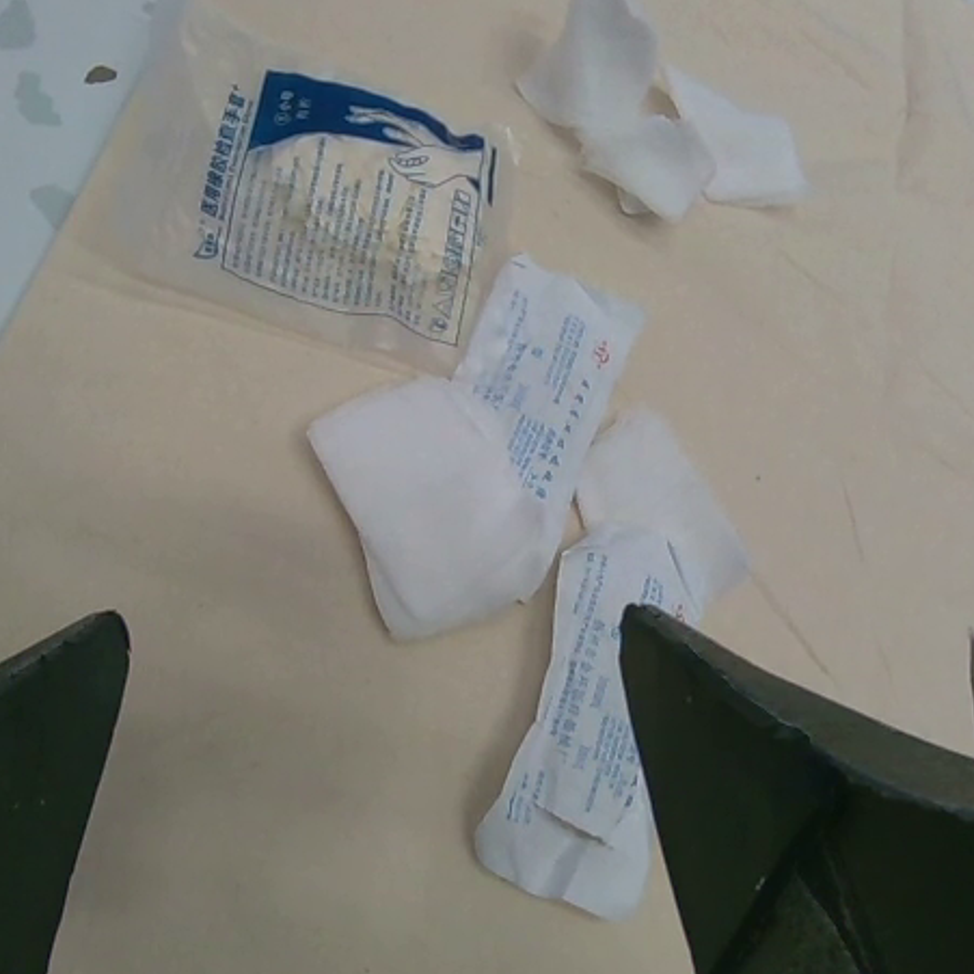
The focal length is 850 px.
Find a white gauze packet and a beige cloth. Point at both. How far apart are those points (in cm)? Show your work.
White gauze packet: at (292, 195), depth ≈ 25.7 cm
Beige cloth: at (888, 420), depth ≈ 33.9 cm
Difference across the image ≈ 23.8 cm
Depth difference = 33.9 - 25.7 = 8.2 cm
Distance = √(difference across the image² + depth difference²) = √(23.8² + 8.2²) = 25.2 cm
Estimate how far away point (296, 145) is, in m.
0.26
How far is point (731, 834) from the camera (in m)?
0.10
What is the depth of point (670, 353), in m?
0.30
